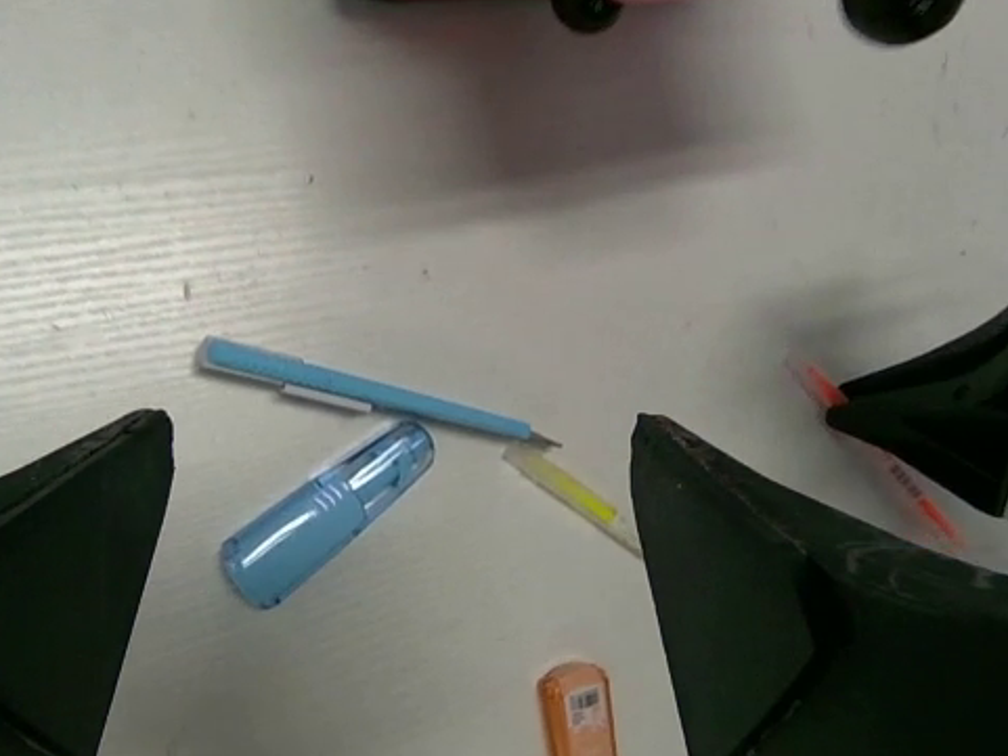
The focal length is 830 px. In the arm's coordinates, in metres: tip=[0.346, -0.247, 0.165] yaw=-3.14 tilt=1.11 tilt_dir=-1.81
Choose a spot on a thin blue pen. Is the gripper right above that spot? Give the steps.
Thin blue pen: pixel (369, 390)
Where the gripper would land: (225, 454)
Offset right in the picture ≈ 0.047 m
Offset up in the picture ≈ 0.023 m
Picture right, in the arm's axes = (cos(yaw), sin(yaw)) = (cos(-3.14), sin(-3.14)) = (-1.000, -0.002)
Picture up, in the arm's axes = (-sin(yaw), cos(yaw)) = (0.002, -1.000)
Move = offset right × picture right + offset up × picture up = 0.047 × (-1.000, -0.002) + 0.023 × (0.002, -1.000) = (-0.047, -0.023) m
Target = tip + move = (0.346, -0.247) + (-0.047, -0.023) = (0.299, -0.270) m
Distance to move = √((-0.047)² + (-0.023)²) = 0.052 m
Lined up (within 0.02 m)? 0.052 ≥ 0.02, so no
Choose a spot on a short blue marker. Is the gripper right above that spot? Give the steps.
Short blue marker: pixel (321, 516)
Where the gripper would land: (225, 454)
Offset right in the picture ≈ 0.031 m
Offset up in the picture ≈ -0.021 m
Picture right, in the arm's axes = (cos(yaw), sin(yaw)) = (cos(-3.14), sin(-3.14)) = (-1.000, -0.002)
Picture up, in the arm's axes = (-sin(yaw), cos(yaw)) = (0.002, -1.000)
Move = offset right × picture right + offset up × picture up = 0.031 × (-1.000, -0.002) + (-0.021) × (0.002, -1.000) = (-0.031, 0.021) m
Target = tip + move = (0.346, -0.247) + (-0.031, 0.021) = (0.315, -0.226) m
Distance to move = √((-0.031)² + 0.021²) = 0.037 m
Lined up (within 0.02 m)? 0.037 ≥ 0.02, so no
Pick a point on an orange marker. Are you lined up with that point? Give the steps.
Orange marker: pixel (583, 742)
Where the gripper would land: (225, 454)
Offset right in the picture ≈ 0.138 m
Offset up in the picture ≈ -0.108 m
Picture right, in the arm's axes = (cos(yaw), sin(yaw)) = (cos(-3.14), sin(-3.14)) = (-1.000, -0.002)
Picture up, in the arm's axes = (-sin(yaw), cos(yaw)) = (0.002, -1.000)
Move = offset right × picture right + offset up × picture up = 0.138 × (-1.000, -0.002) + (-0.108) × (0.002, -1.000) = (-0.138, 0.108) m
Target = tip + move = (0.346, -0.247) + (-0.138, 0.108) = (0.208, -0.139) m
Distance to move = √((-0.138)² + 0.108²) = 0.175 m
Lined up (within 0.02 m)? 0.175 ≥ 0.02, so no
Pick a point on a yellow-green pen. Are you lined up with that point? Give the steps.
Yellow-green pen: pixel (573, 499)
Where the gripper would land: (225, 454)
Offset right in the picture ≈ 0.141 m
Offset up in the picture ≈ -0.016 m
Picture right, in the arm's axes = (cos(yaw), sin(yaw)) = (cos(-3.14), sin(-3.14)) = (-1.000, -0.002)
Picture up, in the arm's axes = (-sin(yaw), cos(yaw)) = (0.002, -1.000)
Move = offset right × picture right + offset up × picture up = 0.141 × (-1.000, -0.002) + (-0.016) × (0.002, -1.000) = (-0.141, 0.016) m
Target = tip + move = (0.346, -0.247) + (-0.141, 0.016) = (0.205, -0.231) m
Distance to move = √((-0.141)² + 0.016²) = 0.142 m
Lined up (within 0.02 m)? 0.142 ≥ 0.02, so no
